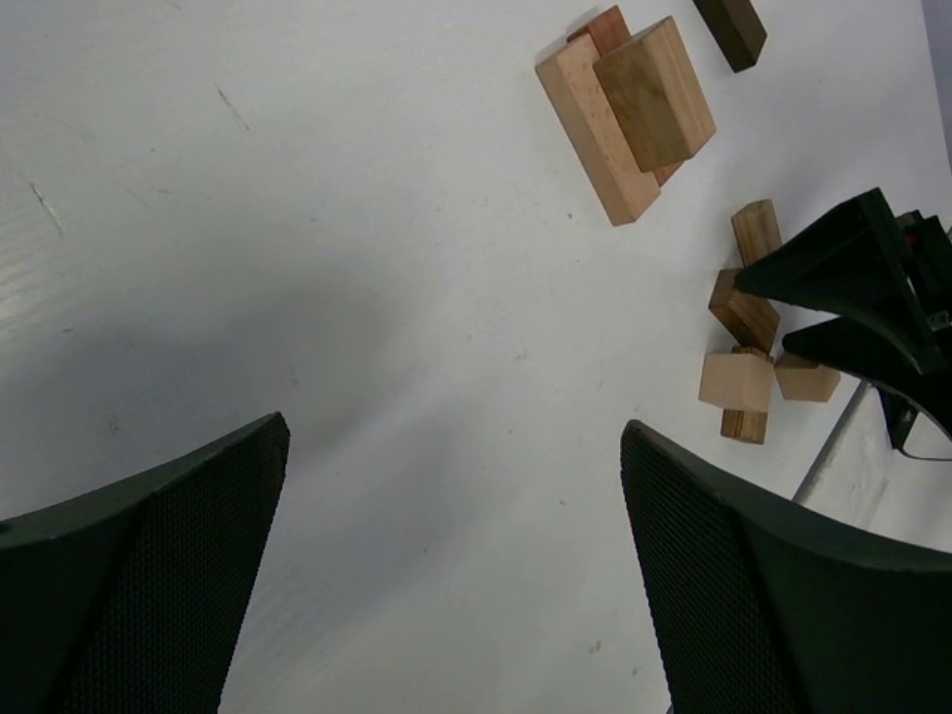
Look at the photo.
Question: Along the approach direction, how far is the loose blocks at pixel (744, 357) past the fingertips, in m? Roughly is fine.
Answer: 0.14 m.

